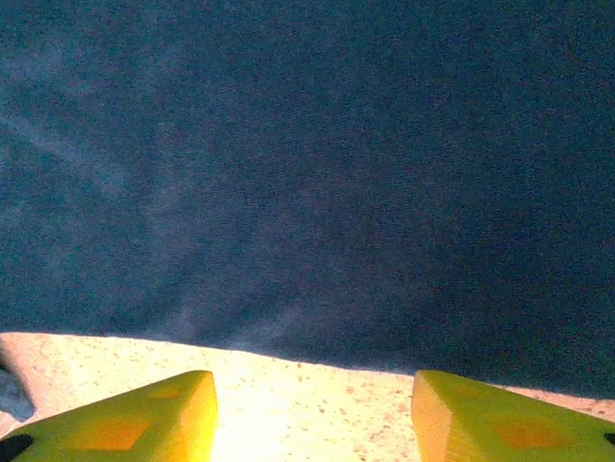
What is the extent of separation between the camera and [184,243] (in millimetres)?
157

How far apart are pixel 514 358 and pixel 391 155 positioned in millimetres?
65

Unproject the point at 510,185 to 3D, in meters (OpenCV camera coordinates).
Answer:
(0.048, -0.011, 0.098)

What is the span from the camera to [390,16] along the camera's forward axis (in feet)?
0.310

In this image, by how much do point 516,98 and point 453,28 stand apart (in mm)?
20

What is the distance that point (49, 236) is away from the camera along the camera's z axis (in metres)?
0.199

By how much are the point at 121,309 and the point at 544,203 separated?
0.577 ft

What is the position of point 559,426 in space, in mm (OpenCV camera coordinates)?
(40, 31, 65)

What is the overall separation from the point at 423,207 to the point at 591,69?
0.046 metres

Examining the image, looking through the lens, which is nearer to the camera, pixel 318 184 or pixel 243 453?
pixel 318 184

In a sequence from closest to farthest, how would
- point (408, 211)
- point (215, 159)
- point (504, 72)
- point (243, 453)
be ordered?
1. point (504, 72)
2. point (408, 211)
3. point (215, 159)
4. point (243, 453)

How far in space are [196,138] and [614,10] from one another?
0.109m

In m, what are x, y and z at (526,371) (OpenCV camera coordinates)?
(0.060, 0.038, 0.113)

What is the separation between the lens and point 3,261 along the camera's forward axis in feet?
0.750

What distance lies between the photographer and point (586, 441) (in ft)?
0.198

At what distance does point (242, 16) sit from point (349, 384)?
0.414ft

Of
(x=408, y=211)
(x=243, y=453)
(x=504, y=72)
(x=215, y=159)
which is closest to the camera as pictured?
(x=504, y=72)

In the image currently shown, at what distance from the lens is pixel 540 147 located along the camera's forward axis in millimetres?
92

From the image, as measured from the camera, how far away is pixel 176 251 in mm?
161

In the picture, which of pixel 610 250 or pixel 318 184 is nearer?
pixel 610 250

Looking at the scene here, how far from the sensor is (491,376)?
119 mm

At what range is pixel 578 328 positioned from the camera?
10.3 centimetres

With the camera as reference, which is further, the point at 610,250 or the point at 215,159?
the point at 215,159
